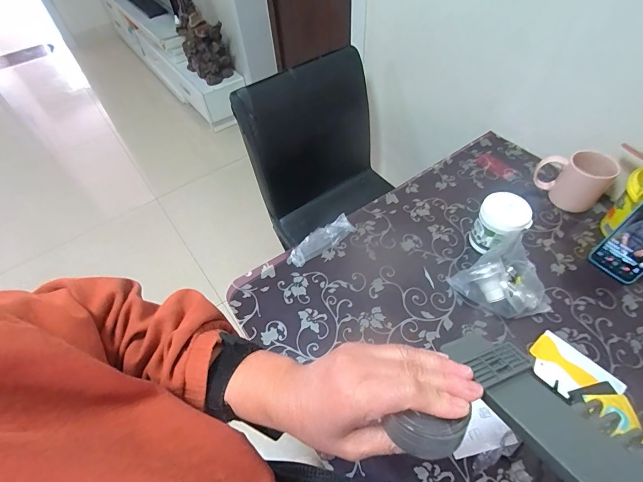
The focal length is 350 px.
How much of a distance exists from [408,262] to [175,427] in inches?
21.15

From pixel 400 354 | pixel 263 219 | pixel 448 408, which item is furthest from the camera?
pixel 263 219

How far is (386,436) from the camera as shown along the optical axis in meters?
0.24

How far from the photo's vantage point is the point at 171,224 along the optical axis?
1.87 m

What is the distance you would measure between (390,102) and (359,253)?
784 millimetres

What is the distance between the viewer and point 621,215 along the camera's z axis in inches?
25.71

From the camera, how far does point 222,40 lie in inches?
74.46

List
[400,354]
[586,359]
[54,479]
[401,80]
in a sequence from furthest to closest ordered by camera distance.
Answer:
[401,80]
[586,359]
[400,354]
[54,479]

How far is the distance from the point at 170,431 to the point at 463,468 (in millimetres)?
432

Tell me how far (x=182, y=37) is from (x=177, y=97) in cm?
46.9

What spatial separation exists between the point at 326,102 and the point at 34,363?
1.04 m

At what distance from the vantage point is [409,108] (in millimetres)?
1221

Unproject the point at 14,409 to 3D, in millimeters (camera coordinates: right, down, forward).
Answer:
(-157, 86, 177)

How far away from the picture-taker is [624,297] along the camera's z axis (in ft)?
2.04

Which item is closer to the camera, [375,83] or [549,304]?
[549,304]

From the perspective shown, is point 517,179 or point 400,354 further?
point 517,179

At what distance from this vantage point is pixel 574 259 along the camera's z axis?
0.68 metres

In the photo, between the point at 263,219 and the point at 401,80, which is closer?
the point at 401,80

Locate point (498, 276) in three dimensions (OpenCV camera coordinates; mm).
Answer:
(315, 64, 619)

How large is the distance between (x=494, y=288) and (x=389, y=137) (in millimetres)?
844

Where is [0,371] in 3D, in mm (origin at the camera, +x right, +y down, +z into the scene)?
(-159, 65, 172)

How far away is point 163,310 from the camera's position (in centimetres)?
30.3

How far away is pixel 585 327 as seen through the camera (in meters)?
0.60
